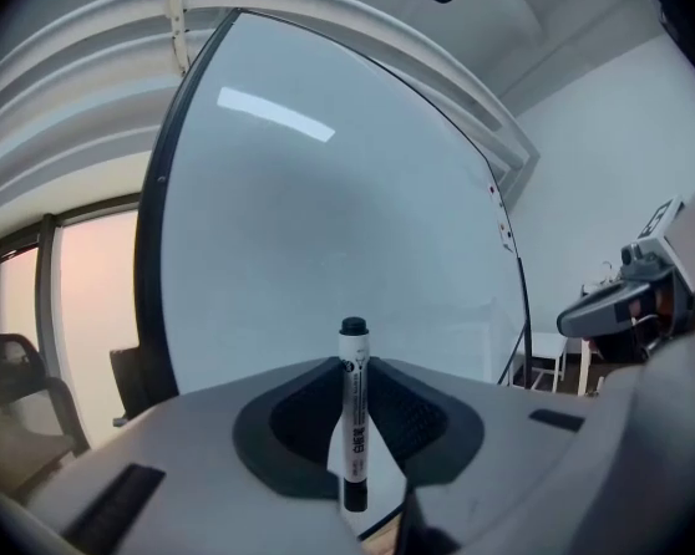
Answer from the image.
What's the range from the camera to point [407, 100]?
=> 36.5 cm
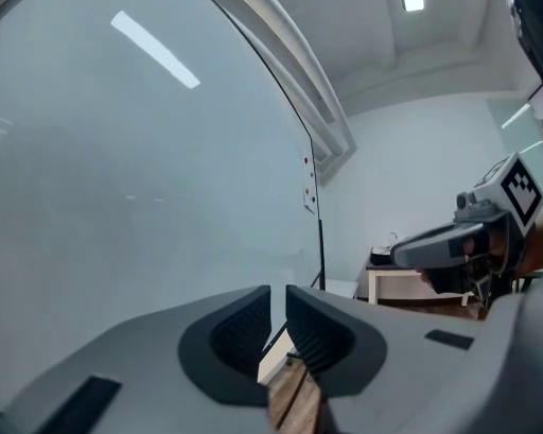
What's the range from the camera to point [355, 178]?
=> 179.7 cm
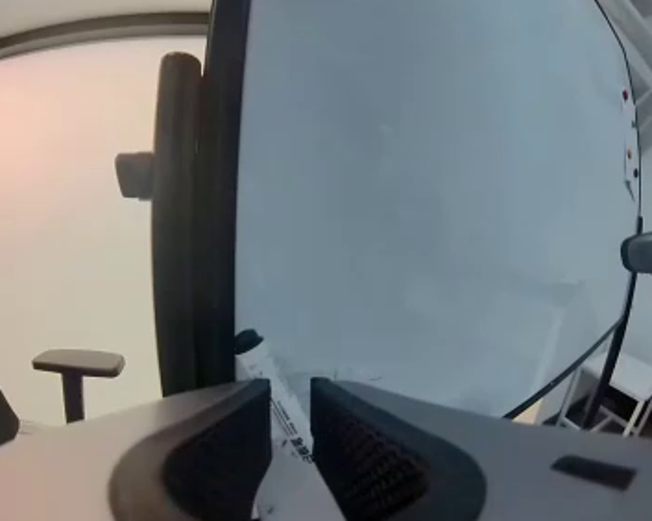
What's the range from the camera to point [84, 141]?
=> 72.6 cm
